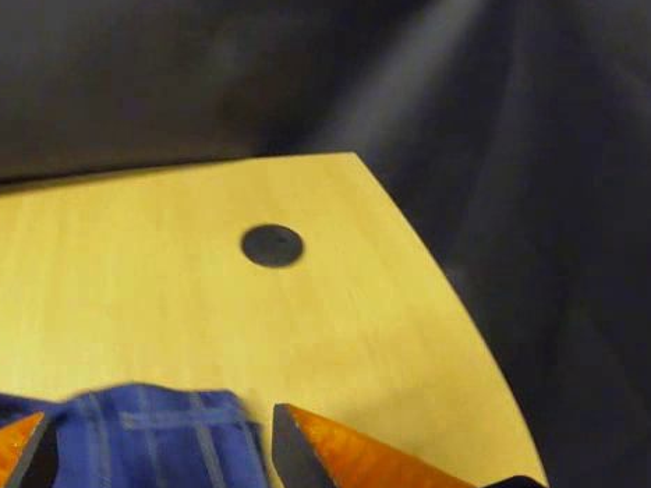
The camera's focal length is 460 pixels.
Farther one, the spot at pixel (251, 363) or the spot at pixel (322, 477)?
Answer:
the spot at pixel (251, 363)
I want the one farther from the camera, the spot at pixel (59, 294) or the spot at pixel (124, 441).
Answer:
the spot at pixel (59, 294)
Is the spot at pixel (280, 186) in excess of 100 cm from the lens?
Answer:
no
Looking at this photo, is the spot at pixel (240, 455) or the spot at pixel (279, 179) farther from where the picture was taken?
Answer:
the spot at pixel (279, 179)
